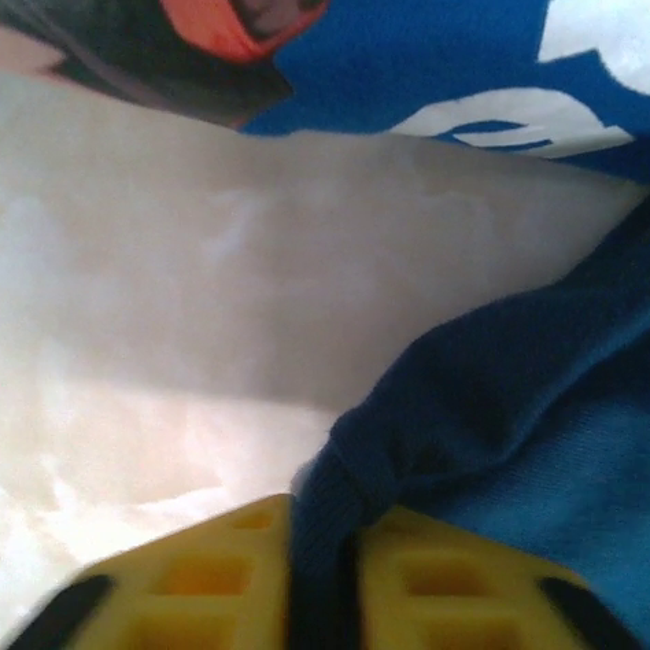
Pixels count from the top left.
[request] Would turning the camera left swing it toward or away from the navy cloth at (579, 423)?
[reply] Away from
[request] Hit the blue cloth at (624, 84) sideways toward the farthest side edge of the frame. Which way is that, right or left?
[reply] Left
